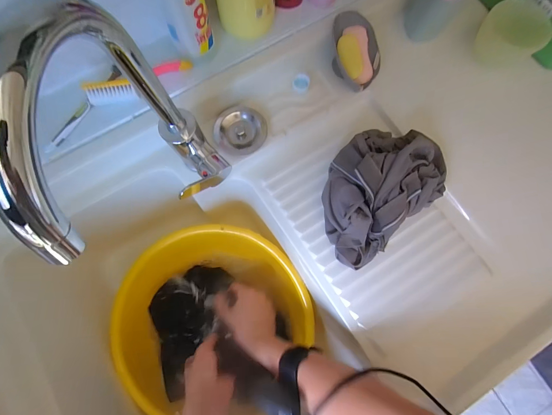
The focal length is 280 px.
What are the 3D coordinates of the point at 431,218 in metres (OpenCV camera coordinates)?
(0.246, 0.017, 0.437)

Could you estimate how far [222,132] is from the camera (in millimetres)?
453

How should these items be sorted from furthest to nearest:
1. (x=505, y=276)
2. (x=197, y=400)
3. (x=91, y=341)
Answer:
1. (x=91, y=341)
2. (x=505, y=276)
3. (x=197, y=400)

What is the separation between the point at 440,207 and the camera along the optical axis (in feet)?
1.43

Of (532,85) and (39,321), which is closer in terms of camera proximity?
(39,321)

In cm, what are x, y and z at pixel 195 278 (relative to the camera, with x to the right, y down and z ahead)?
(-15.8, 13.9, 54.1)

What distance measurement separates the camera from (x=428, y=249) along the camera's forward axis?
17.14 inches

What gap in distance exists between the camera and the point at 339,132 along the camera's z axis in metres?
0.47

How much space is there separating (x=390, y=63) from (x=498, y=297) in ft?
1.44

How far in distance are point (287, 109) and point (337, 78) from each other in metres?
0.10

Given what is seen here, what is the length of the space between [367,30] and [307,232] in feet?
1.12

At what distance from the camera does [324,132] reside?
0.47m

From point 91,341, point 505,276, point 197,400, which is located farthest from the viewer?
point 91,341

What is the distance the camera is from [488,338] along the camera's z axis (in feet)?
1.31

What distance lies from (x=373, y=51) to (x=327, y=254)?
0.34 metres

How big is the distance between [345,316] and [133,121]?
16.87 inches

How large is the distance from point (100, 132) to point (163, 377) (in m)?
0.44

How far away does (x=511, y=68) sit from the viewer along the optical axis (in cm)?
47.6

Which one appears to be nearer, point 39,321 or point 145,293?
point 39,321

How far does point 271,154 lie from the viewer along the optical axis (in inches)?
18.26

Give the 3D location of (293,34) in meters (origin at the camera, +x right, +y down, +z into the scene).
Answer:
(0.029, -0.276, 0.441)

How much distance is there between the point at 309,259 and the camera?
0.43 meters
